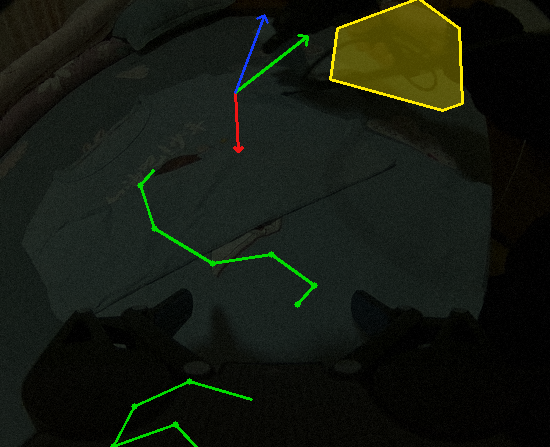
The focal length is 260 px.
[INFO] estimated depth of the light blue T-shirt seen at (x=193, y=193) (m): 0.24
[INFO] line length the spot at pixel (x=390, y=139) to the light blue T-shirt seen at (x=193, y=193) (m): 0.25
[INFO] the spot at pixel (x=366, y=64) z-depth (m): 0.41
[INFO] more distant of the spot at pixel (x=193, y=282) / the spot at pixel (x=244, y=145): spot at pixel (x=244, y=145)
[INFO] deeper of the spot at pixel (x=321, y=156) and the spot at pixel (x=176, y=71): spot at pixel (x=176, y=71)
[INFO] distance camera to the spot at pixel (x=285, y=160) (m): 0.26
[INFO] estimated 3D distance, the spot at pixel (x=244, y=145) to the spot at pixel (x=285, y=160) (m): 0.05
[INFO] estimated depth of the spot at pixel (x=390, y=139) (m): 0.29
